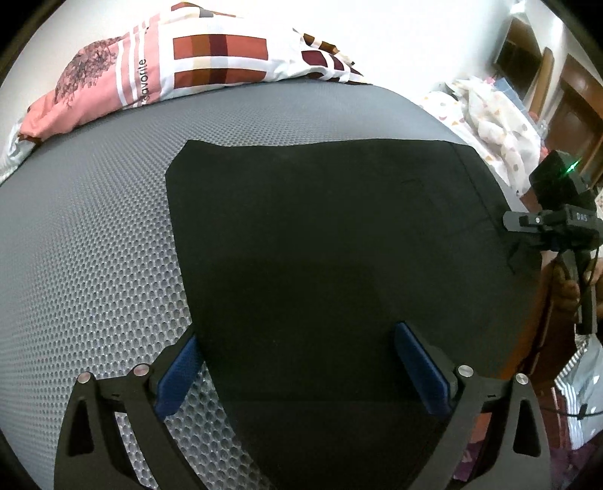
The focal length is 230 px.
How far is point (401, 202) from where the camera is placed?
0.568ft

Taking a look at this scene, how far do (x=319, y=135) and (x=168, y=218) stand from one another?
0.649 feet

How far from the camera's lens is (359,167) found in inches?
7.42

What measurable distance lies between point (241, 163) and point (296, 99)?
0.755 ft

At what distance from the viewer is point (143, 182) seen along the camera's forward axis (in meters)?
0.164

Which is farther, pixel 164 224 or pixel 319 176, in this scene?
pixel 319 176

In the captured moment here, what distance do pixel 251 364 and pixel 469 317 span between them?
0.144m

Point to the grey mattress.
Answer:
(87, 234)

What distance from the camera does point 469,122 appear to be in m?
0.615

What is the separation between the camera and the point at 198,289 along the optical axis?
0.394 ft

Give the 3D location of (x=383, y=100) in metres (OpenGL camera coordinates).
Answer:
(0.188, 0.357, -0.426)

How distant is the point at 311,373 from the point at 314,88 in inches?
18.42

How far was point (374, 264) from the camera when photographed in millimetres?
139

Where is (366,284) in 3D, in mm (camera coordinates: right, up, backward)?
(38, -18, -132)

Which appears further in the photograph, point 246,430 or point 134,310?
point 134,310

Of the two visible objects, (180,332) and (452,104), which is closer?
(180,332)

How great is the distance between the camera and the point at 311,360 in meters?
0.107

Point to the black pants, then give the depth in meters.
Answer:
(332, 241), 0.145 meters

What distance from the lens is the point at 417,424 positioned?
0.294 ft
